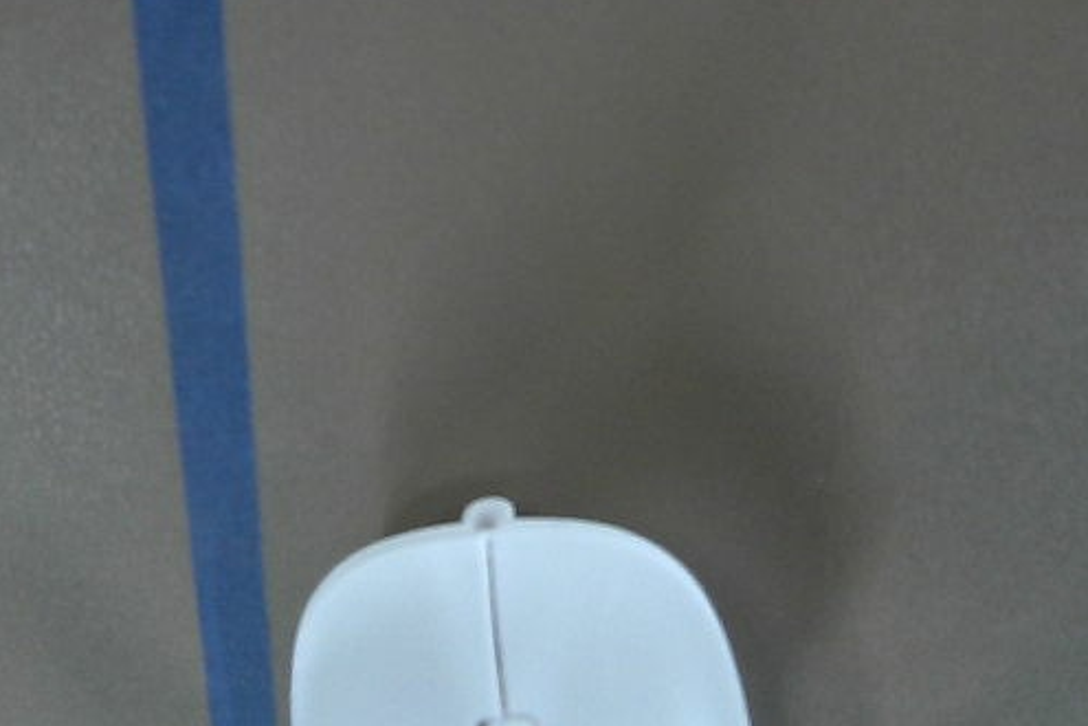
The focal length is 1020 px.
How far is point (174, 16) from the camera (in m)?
0.113
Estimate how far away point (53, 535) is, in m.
0.147
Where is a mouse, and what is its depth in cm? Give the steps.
Position in the image: (519, 683)
Endpoints: (293, 673), (737, 673)
Size in pixels = 737 − 293 = 444 px
True size ≈ 5.6 cm
Distance = focal length × true size ÷ size in pixels = 1020 × 5.6 ÷ 444 = 12.9 cm
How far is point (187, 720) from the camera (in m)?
0.160
